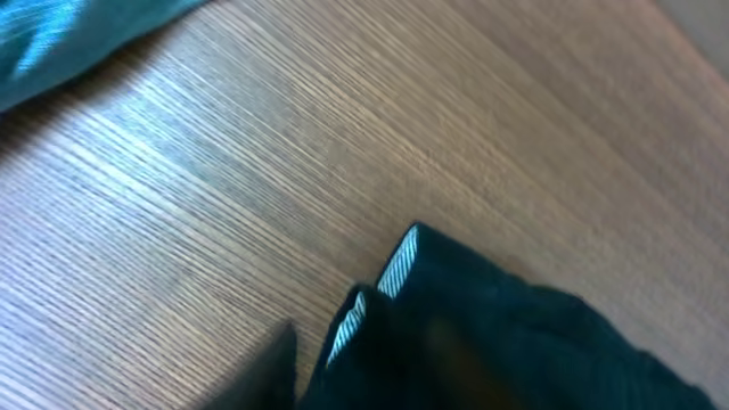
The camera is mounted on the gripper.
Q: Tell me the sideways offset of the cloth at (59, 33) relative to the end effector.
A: Looks like 10.3 cm left.
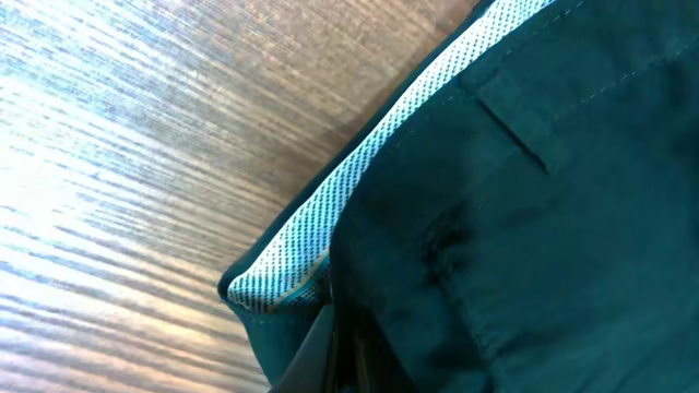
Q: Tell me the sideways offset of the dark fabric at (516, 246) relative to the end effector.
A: Looks like 6.4 cm right.
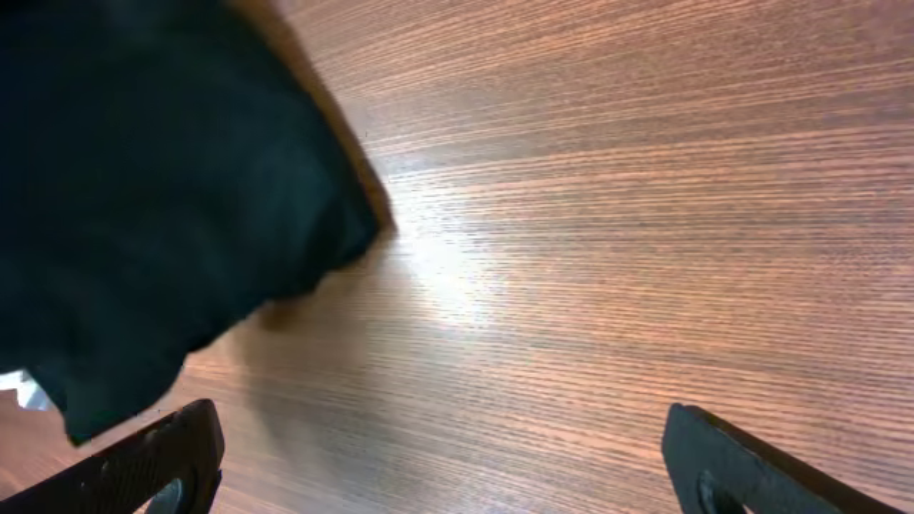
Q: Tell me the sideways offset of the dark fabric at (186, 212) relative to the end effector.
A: Looks like 16.2 cm left.
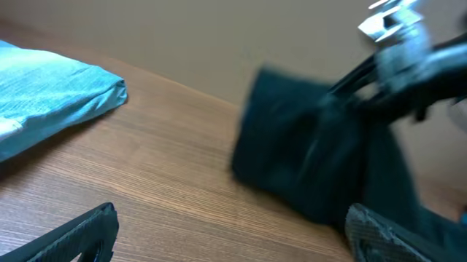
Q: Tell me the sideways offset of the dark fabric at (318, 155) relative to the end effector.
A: Looks like 10.8 cm right.
